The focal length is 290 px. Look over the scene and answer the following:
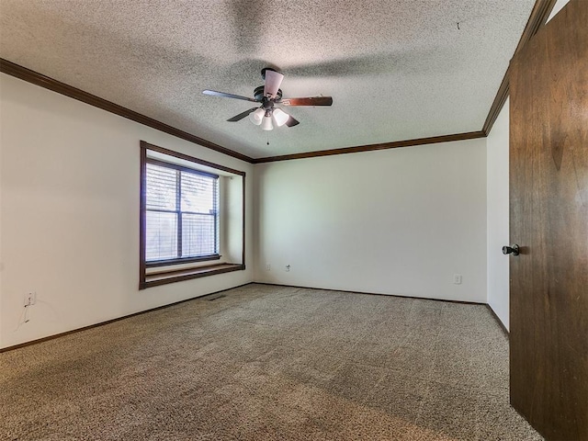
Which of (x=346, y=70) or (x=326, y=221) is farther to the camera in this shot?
(x=326, y=221)

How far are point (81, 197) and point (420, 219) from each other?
4192 mm

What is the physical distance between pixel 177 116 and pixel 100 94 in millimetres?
766

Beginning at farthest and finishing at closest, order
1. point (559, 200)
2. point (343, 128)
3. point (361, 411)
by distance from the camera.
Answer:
point (343, 128) > point (361, 411) > point (559, 200)

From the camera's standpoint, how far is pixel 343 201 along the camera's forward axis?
15.5 feet

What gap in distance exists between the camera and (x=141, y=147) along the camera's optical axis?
3.45 metres

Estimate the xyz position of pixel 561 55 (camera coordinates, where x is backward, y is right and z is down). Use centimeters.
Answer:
(-129, 119, -73)

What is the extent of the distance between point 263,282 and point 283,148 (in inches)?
97.1

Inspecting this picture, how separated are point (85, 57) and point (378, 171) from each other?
3.73m

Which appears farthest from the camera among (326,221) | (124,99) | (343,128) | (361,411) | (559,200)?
(326,221)

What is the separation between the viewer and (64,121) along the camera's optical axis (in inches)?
108

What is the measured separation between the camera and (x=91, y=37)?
2.00 m

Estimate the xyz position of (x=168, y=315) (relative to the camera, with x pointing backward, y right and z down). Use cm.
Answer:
(-336, -146, 111)

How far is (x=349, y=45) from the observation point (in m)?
2.06

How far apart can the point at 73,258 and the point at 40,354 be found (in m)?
0.86

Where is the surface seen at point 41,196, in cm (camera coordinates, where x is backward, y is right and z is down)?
(-258, -226, -22)

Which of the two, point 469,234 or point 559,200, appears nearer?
point 559,200

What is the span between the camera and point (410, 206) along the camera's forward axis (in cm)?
428

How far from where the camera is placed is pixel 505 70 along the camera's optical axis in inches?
93.7

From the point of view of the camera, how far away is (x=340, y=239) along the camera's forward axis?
4.73 m

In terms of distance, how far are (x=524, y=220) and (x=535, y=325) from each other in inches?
21.2

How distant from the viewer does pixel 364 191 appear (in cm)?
457
